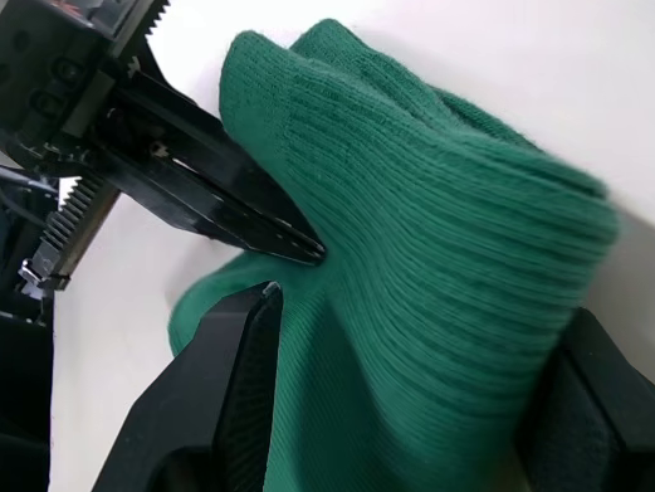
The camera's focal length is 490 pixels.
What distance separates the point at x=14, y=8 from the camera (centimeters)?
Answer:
11.8cm
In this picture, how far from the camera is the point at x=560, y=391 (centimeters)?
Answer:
6.4cm
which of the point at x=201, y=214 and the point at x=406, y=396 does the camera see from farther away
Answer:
the point at x=201, y=214
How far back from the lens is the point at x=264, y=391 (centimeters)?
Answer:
8.0cm
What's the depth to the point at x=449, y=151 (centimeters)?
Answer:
6.2cm
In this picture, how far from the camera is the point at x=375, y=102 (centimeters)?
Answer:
7.9cm
